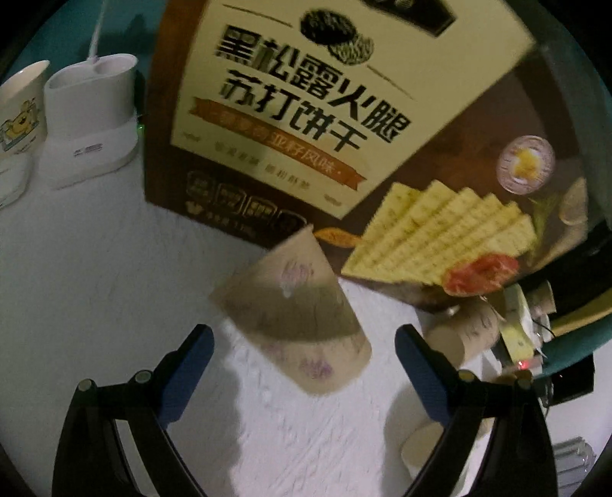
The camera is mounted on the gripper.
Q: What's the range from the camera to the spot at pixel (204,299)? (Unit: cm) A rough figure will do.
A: 14 cm
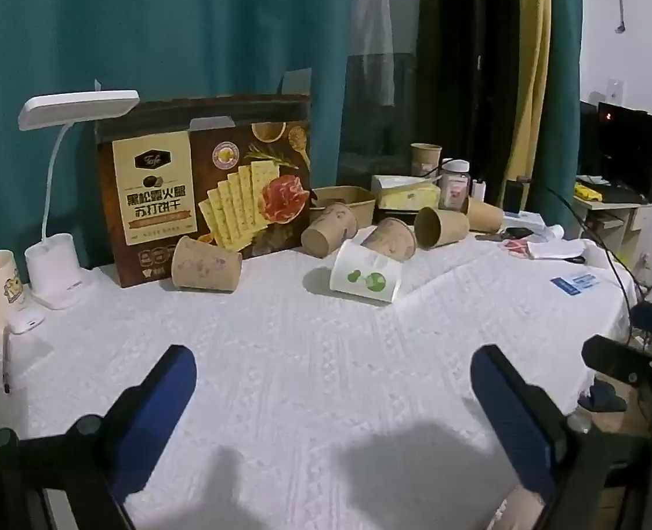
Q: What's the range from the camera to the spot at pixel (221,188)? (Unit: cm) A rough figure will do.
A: 50 cm
